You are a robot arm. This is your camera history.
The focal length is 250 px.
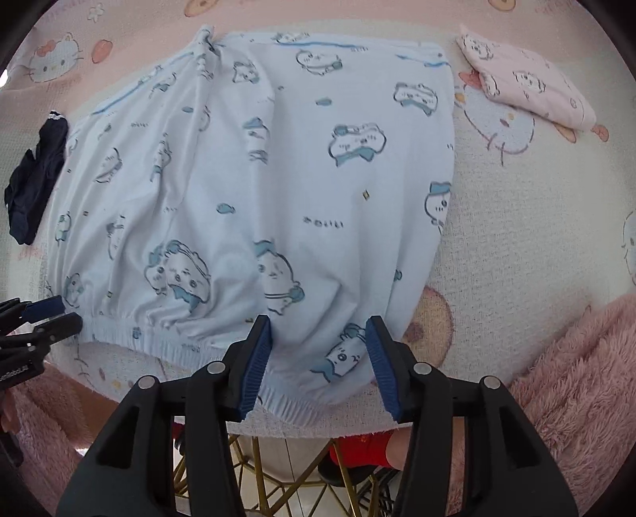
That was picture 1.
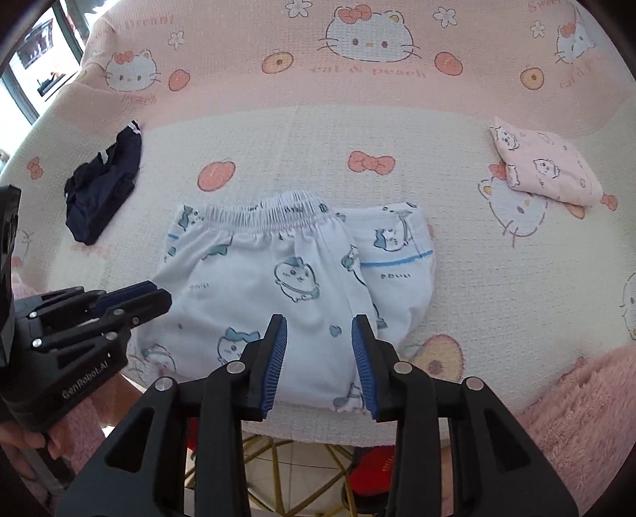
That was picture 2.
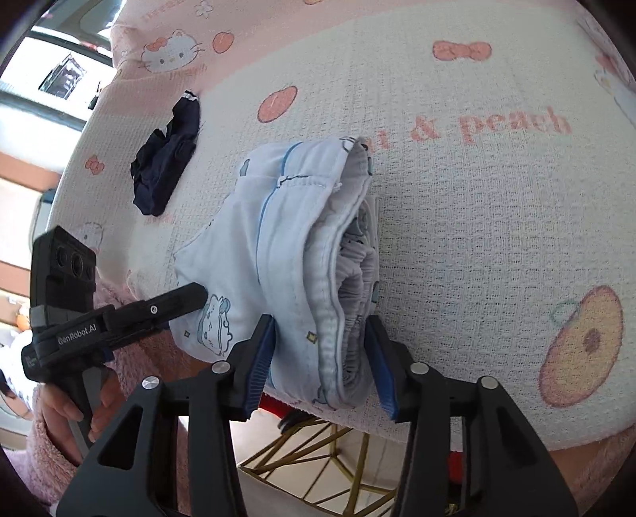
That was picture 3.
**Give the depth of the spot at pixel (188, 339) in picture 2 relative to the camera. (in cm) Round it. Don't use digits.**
nineteen centimetres

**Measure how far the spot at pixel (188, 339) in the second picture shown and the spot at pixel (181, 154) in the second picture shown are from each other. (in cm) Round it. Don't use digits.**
thirty-four centimetres

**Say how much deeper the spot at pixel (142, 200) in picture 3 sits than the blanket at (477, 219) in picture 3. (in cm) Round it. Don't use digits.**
twenty-two centimetres

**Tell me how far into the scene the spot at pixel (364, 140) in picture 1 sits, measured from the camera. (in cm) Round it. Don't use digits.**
twelve centimetres

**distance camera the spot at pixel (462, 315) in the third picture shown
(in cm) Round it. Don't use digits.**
nine centimetres

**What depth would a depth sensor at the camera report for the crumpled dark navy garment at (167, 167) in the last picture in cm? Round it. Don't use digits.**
twenty-nine centimetres

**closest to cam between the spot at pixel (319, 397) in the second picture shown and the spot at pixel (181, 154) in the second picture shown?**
the spot at pixel (319, 397) in the second picture shown

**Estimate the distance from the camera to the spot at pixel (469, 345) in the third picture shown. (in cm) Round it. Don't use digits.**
nine centimetres

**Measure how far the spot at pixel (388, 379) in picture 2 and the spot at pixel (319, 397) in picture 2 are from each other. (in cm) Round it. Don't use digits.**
eleven centimetres

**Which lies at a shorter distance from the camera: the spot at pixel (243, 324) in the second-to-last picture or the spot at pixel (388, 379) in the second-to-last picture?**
the spot at pixel (388, 379) in the second-to-last picture

